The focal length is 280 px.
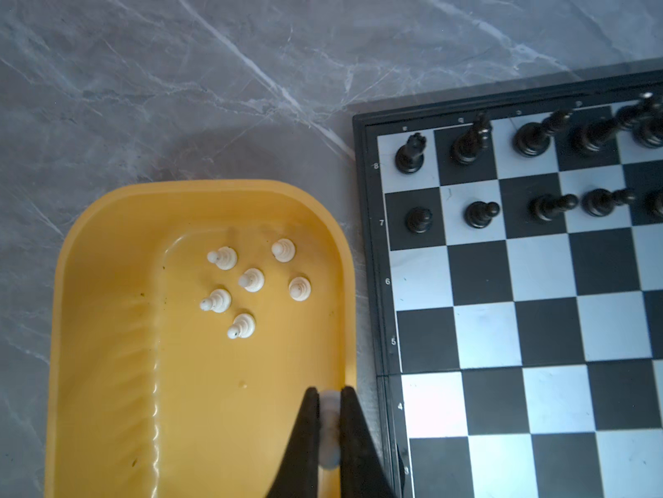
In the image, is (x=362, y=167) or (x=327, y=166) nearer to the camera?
(x=362, y=167)

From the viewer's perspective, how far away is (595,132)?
0.160 meters

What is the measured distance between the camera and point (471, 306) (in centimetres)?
17.3

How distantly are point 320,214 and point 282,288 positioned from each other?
0.270ft

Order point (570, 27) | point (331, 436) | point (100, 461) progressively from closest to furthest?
point (331, 436)
point (100, 461)
point (570, 27)

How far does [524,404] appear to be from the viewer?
168 millimetres

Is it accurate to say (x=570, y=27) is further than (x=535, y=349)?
Yes

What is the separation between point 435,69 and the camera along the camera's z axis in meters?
0.202

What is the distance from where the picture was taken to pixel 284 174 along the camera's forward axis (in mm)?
210

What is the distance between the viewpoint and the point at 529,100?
0.175 meters

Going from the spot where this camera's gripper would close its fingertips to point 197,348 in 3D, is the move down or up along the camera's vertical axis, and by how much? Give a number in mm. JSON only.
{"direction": "down", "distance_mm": 19}

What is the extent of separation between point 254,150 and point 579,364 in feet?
0.823

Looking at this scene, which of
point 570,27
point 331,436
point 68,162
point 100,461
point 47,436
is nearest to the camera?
point 331,436

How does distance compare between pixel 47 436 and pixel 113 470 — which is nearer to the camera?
pixel 47 436

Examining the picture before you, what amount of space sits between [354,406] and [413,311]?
0.104 meters

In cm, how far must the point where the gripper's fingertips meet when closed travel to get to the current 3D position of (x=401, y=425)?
10.5

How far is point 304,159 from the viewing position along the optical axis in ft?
0.685

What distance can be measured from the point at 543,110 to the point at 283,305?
0.683 feet

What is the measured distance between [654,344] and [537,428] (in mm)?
80

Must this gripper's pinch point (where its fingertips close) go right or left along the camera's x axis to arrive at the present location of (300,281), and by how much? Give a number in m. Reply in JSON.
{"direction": "left", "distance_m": 0.021}

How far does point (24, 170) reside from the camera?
0.765 feet

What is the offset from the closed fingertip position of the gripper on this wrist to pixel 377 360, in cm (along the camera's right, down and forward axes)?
(3.0, 1.6, 8.2)

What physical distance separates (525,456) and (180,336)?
238mm

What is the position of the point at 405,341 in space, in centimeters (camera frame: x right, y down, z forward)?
(4.7, 5.4, 17.6)

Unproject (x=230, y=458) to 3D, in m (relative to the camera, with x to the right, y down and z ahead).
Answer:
(-0.072, 0.140, 0.201)

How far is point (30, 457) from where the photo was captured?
8.77 inches

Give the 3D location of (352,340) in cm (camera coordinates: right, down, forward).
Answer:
(1.0, 4.1, 13.5)
